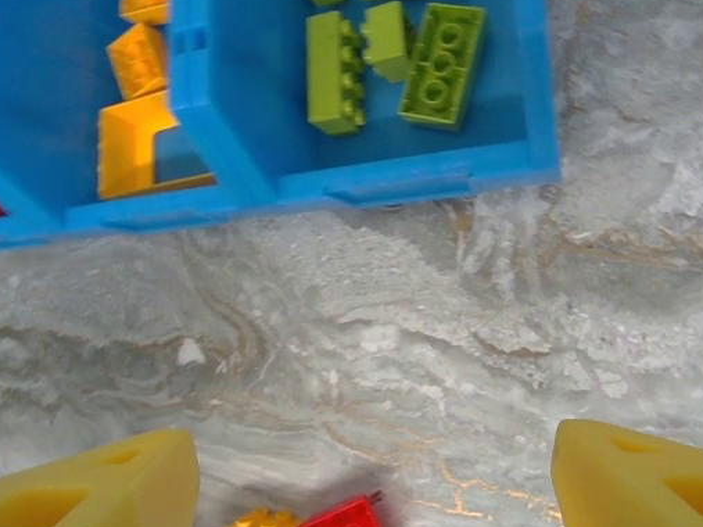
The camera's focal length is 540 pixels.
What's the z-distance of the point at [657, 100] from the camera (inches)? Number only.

10.5

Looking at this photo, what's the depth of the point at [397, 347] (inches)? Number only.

12.2

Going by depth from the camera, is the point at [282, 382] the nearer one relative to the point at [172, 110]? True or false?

false

